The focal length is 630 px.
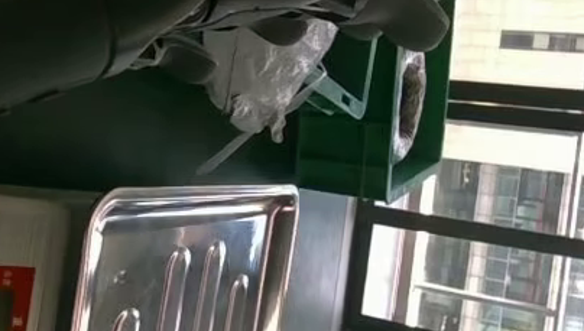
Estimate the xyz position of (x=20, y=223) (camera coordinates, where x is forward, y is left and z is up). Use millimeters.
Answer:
(248, 108, -23)

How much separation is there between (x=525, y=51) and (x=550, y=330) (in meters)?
0.956

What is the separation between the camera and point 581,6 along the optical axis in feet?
6.979

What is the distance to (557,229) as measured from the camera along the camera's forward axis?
2.083 meters

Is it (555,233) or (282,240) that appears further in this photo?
(555,233)

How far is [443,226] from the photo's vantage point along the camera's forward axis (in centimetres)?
224.6

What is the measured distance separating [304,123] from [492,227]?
174.7cm

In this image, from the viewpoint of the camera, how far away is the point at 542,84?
2.161 m

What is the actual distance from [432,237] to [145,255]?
2.053 meters

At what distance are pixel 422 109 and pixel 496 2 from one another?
1.722 metres

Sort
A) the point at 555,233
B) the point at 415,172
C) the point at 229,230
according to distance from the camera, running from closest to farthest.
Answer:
1. the point at 229,230
2. the point at 415,172
3. the point at 555,233

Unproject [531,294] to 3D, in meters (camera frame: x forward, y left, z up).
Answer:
(2.102, -0.798, -0.428)

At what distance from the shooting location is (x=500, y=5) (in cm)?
225.3

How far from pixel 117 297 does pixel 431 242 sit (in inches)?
81.55

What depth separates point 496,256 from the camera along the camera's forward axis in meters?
2.157

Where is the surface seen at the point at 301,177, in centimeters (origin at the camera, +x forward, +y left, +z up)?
(59.7, -0.9, -1.0)

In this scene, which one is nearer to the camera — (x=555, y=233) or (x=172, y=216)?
(x=172, y=216)

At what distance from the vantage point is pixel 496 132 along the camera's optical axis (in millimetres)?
2188

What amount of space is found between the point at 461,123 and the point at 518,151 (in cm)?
21.7

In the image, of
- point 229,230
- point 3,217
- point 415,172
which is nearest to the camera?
point 3,217

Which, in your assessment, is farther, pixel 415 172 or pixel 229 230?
pixel 415 172

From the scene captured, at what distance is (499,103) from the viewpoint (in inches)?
86.05

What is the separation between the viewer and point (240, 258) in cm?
40.1
